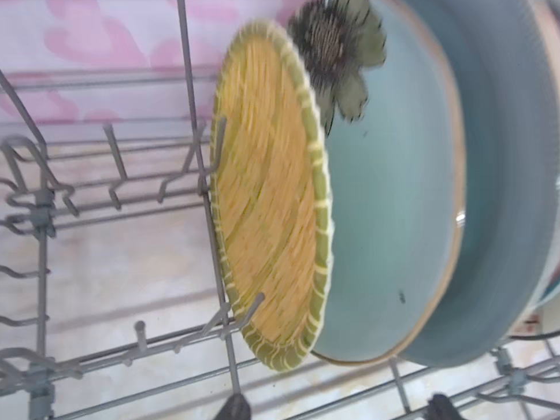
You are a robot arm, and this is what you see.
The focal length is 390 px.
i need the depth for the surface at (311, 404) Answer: 288 millimeters
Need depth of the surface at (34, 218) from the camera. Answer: 290 millimeters
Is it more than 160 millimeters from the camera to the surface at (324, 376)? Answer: yes
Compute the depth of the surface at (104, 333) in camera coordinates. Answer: 299 millimeters
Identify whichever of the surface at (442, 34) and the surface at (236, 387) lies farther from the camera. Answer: the surface at (236, 387)
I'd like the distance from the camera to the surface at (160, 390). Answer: 268 millimeters
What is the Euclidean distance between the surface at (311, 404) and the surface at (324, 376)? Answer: 20 millimeters
